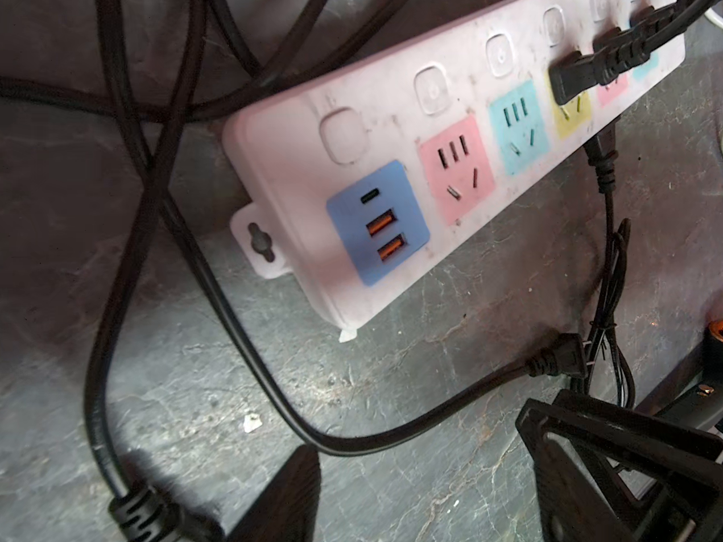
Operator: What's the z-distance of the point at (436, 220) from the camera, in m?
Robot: Looks like 0.152m.
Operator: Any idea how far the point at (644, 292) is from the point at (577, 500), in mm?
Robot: roughly 317mm
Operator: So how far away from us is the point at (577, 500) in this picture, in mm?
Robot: 69mm, roughly.
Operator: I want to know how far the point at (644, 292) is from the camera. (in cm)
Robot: It's about 30.5cm away.
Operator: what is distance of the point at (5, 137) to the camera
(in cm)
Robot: Estimated at 12.0cm.
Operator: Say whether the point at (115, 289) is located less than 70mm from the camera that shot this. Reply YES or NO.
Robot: NO
